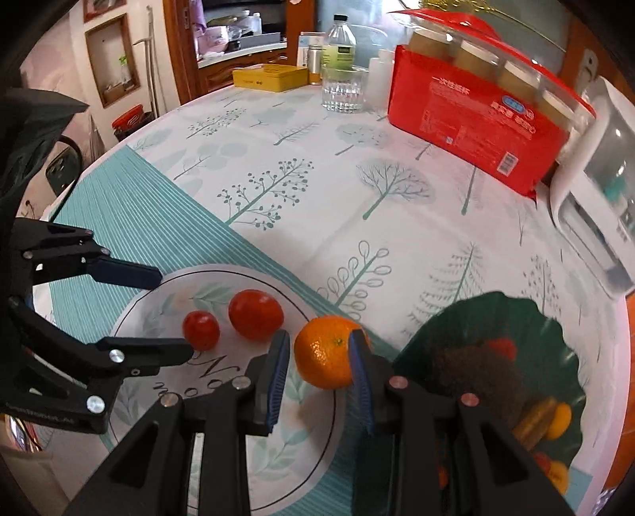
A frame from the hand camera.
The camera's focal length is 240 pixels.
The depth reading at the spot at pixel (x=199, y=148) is 11.4 inches.
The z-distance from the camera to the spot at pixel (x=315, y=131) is 12.3 inches.
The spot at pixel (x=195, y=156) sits 10.9 inches from the camera.
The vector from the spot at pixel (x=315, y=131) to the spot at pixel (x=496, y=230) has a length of 11.0 inches.
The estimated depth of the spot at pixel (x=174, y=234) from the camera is 8.1 inches.
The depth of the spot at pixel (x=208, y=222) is 8.5 inches.
